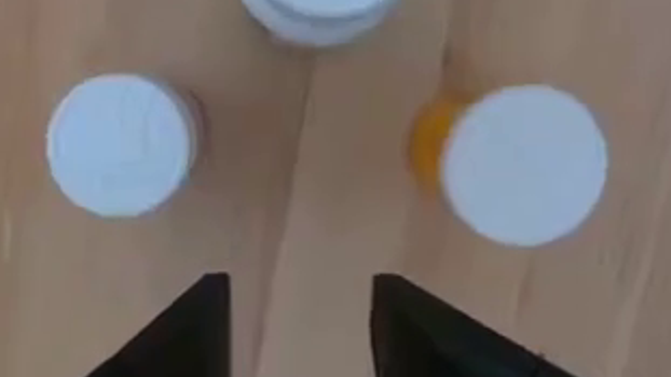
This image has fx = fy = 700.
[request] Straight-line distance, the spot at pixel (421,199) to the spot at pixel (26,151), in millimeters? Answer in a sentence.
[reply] A straight line from the spot at pixel (421,199) to the spot at pixel (26,151) would be 152 mm long.
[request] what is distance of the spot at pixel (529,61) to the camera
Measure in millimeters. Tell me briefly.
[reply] The depth of the spot at pixel (529,61) is 273 mm.
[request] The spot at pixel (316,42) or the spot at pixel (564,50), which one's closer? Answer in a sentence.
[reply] Of the spot at pixel (564,50) and the spot at pixel (316,42), the camera is closer to the spot at pixel (316,42).
